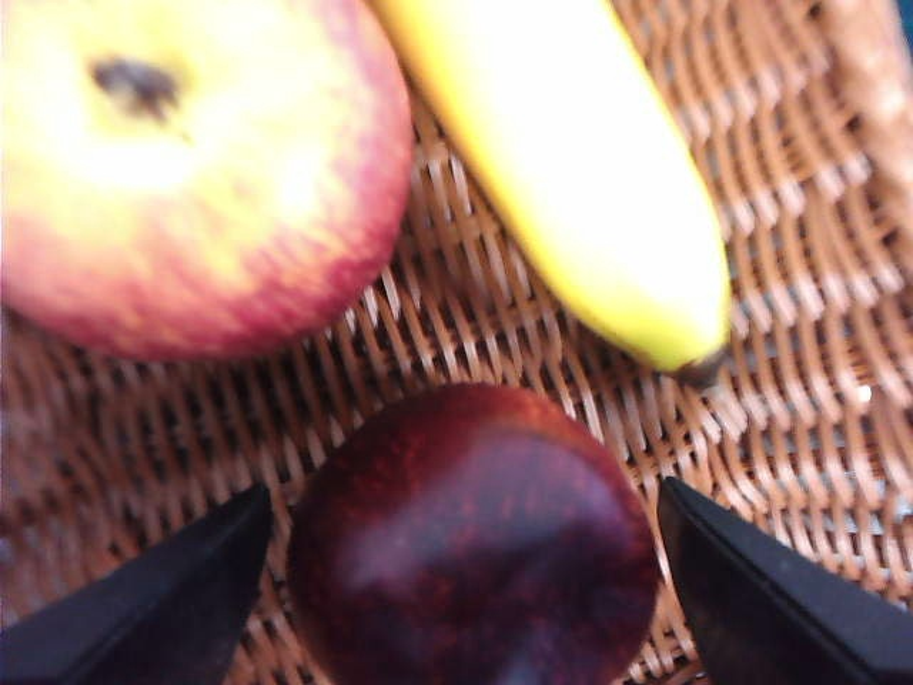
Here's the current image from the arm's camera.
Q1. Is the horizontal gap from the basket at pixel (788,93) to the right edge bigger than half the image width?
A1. no

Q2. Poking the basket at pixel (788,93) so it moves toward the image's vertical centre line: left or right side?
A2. right

